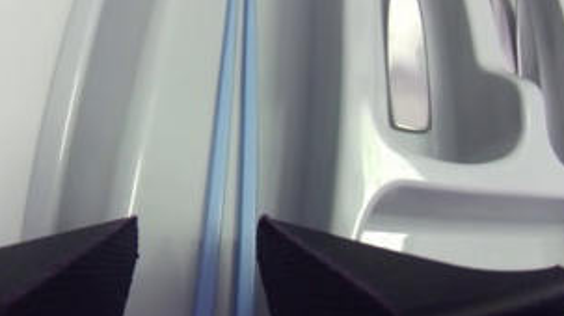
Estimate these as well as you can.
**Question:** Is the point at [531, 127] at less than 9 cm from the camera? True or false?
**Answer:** False.

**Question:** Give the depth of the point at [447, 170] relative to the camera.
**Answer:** Approx. 11.6 cm.

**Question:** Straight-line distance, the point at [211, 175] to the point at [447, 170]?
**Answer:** Approx. 8.2 cm.

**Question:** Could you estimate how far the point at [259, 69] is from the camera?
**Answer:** Approx. 16.5 cm.

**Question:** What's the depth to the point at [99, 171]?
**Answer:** Approx. 12.7 cm.

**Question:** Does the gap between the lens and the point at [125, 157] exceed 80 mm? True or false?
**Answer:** True.

